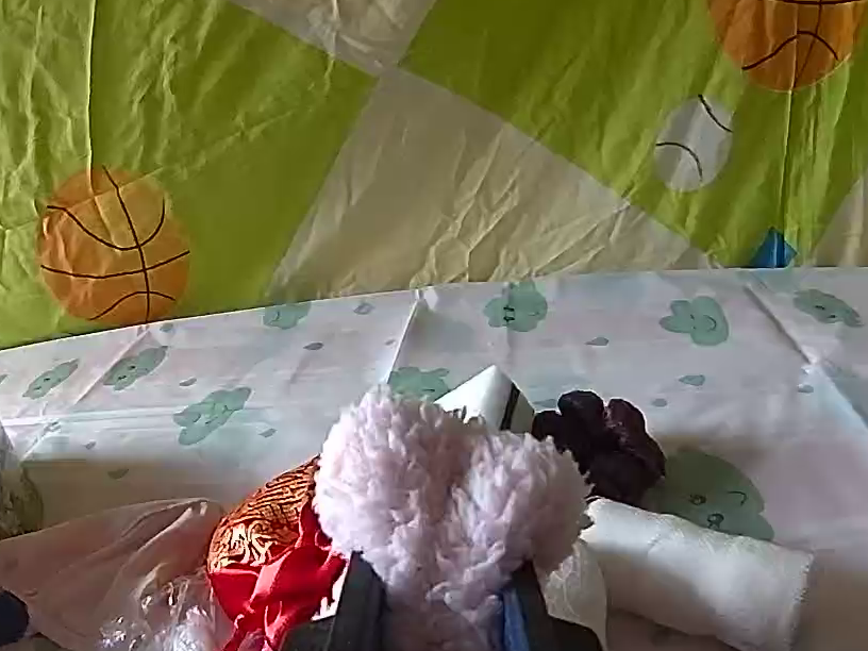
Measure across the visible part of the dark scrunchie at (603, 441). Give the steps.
Real size ≈ 5.3 cm
Edge pixels: (560, 396), (650, 490)
Apparent size = √((650 − 560)² + (490 − 396)²) = 130 px
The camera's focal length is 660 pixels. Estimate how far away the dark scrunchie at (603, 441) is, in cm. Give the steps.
Depth = focal length × real size ÷ apparent size = 660 × 5.3 ÷ 130 = 26.9 cm
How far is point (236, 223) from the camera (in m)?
0.472
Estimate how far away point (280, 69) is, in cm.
39.8
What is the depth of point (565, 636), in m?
0.094
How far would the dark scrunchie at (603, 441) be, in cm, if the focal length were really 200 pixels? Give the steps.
Depth = focal length × real size ÷ apparent size = 200 × 5.3 ÷ 130 = 8.2 cm
